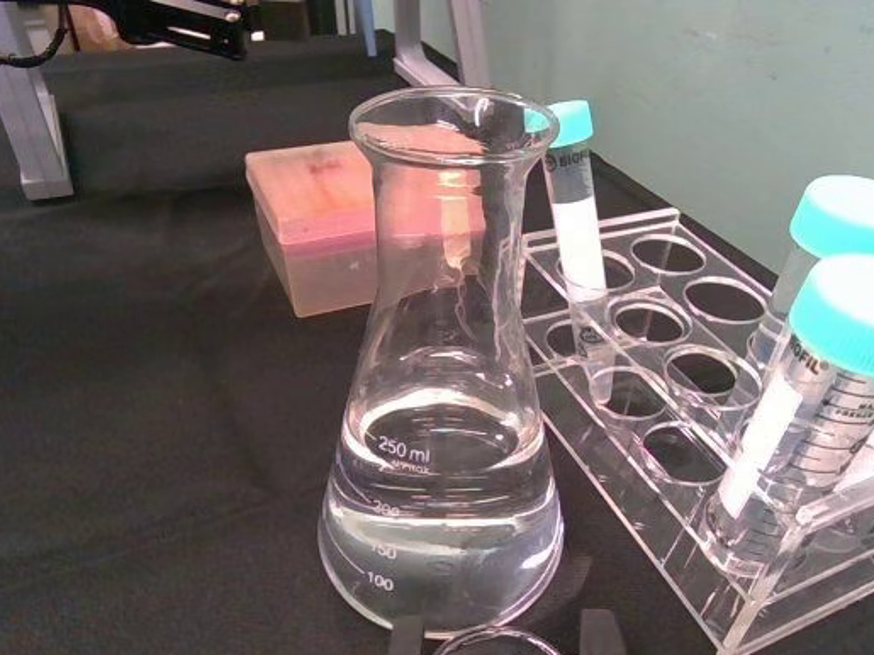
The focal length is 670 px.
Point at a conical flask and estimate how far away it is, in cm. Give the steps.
Pixel: (442, 513)
Endpoints: (433, 635), (472, 89)
Apparent size = sqrt((472 - 433)^2 + (635 - 89)^2) = 547 px
True size ≈ 15.4 cm
Depth = focal length * true size / apparent size = 670 * 15.4 / 547 = 18.9 cm
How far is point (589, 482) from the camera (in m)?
0.266
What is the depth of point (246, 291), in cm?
35.3
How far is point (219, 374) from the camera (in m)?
0.303
